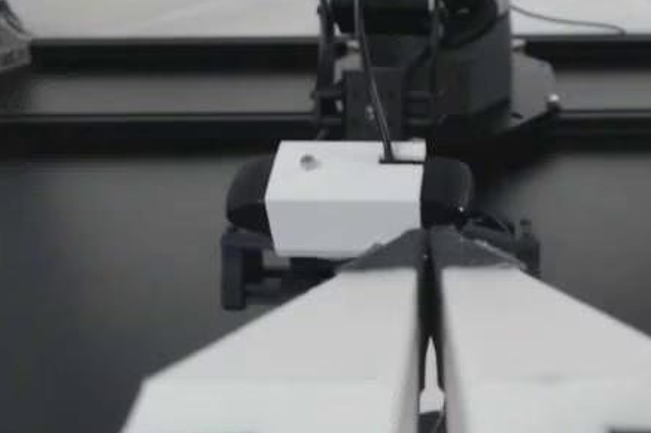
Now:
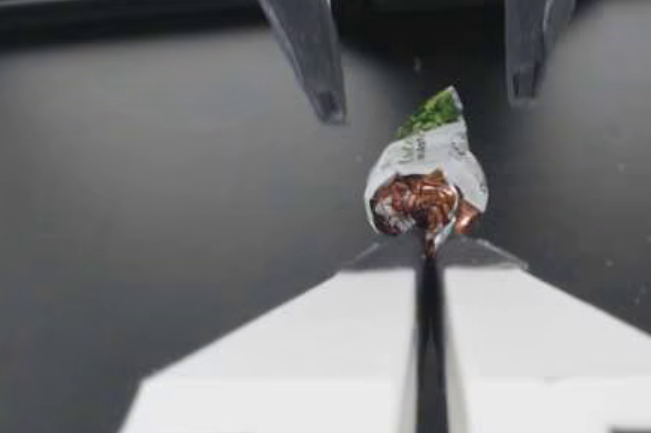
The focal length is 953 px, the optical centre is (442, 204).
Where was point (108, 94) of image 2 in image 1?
[157, 193]
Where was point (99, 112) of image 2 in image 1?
[150, 206]
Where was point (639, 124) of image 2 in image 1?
[580, 245]
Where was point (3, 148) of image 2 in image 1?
[71, 226]
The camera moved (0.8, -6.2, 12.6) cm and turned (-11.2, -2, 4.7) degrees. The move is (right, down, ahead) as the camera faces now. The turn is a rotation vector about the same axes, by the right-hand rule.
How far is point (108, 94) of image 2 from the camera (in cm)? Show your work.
Same point in image 1: (157, 193)
Lens distortion: small
With the camera's turn undone = (157, 193) rotated by (11.2, 2, -4.7) degrees = (180, 28)
Shift in x = 180 - 108 = 72 px
Pixels from centre = 180 - 442 = -262 px
Depth = (focal length * move right - pixels from centre * move ahead) / shift = (953 * 0.8 - (-262) * 12.6) / 72 = (762.4 - (-3301.2)) / 72 = 4063.6 / 72 = 56.4 cm
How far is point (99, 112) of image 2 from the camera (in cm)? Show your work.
Same point in image 1: (150, 206)
Lens distortion: small
With the camera's turn undone = (150, 206) rotated by (11.2, 2, -4.7) degrees = (175, 42)
Shift in x = 175 - 99 = 76 px
Pixels from centre = 175 - 442 = -267 px
Depth = (focal length * move right - pixels from centre * move ahead) / shift = (953 * 0.8 - (-267) * 12.6) / 76 = (762.4 - (-3364.2)) / 76 = 4126.6 / 76 = 54.3 cm
